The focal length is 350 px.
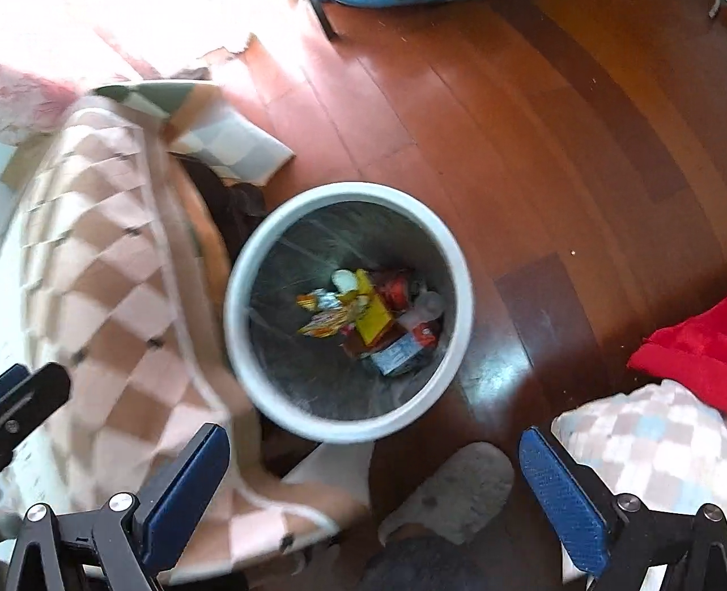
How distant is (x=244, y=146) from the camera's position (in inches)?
23.28

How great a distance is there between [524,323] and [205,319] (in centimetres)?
45.9

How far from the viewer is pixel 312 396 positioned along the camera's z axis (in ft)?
1.208

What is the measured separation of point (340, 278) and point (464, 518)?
0.404 meters

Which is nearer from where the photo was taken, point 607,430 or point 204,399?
point 607,430

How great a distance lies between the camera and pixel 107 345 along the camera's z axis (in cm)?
22.7

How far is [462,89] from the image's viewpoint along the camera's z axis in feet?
1.956

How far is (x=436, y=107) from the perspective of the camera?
60.8 cm

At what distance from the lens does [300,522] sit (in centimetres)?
26.1

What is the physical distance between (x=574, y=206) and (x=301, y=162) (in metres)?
0.526

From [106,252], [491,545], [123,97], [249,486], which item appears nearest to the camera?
[106,252]

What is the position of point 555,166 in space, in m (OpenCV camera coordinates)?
(0.338, -0.238, 0.529)

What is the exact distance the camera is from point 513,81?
0.568 metres

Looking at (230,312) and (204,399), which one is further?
(230,312)

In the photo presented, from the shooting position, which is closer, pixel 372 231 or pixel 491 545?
pixel 372 231

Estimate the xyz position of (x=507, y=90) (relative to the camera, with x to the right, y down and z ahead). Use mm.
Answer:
(279, -415, 570)

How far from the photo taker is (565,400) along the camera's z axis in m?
0.481

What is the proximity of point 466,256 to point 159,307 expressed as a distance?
455mm

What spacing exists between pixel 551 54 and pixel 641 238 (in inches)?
17.42

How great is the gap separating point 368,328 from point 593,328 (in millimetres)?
368

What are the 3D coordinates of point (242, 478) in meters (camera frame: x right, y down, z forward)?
(-0.123, 0.179, 0.300)

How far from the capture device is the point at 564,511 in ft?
0.228

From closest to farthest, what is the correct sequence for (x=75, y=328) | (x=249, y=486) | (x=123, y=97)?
(x=75, y=328) → (x=249, y=486) → (x=123, y=97)
